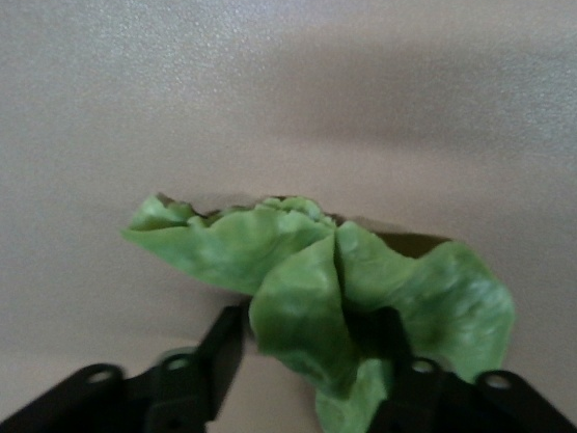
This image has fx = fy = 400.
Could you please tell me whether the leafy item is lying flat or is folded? Folded and crumpled
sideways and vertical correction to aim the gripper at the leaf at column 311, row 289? 3mm to the right, 34mm up
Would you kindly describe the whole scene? A green, ruffled piece that looks like a lettuce leaf sits on or just above a plain beige surface. The two black fingers of a gripper reach in from the bottom of the view, one on either side of its lower part.
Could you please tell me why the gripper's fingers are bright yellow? The gripper's fingers are actually black, not yellow.
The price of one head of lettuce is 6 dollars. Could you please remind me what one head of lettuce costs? One head of lettuce costs 6 dollars.
